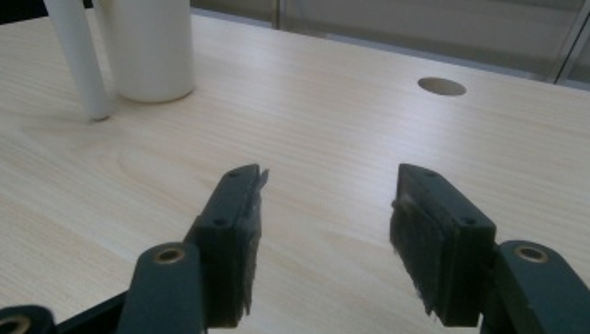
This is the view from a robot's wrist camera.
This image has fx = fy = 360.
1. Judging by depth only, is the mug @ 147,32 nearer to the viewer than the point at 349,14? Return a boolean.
True
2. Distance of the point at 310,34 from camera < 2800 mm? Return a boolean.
True
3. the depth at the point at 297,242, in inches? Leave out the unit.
7.5
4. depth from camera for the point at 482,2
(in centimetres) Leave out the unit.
124.1
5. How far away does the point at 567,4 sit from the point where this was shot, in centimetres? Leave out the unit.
113.8
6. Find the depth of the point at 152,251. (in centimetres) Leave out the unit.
6.9
